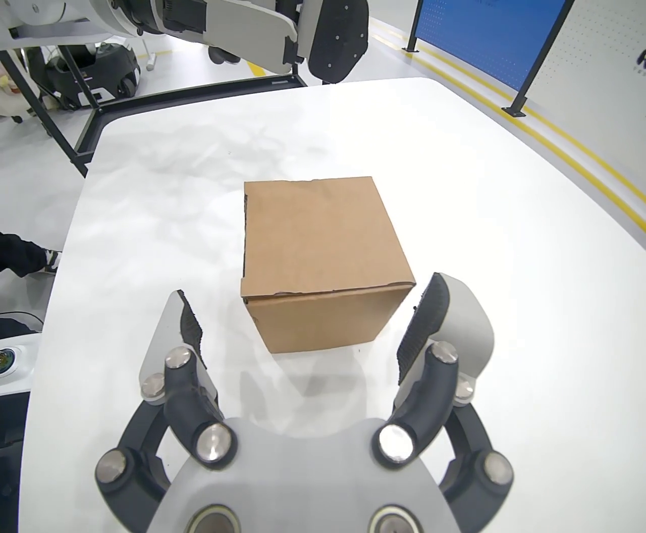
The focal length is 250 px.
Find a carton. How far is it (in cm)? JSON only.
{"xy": [318, 236], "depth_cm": 12.7}
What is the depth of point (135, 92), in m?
1.60
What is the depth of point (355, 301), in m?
0.12
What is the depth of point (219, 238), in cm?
23.6
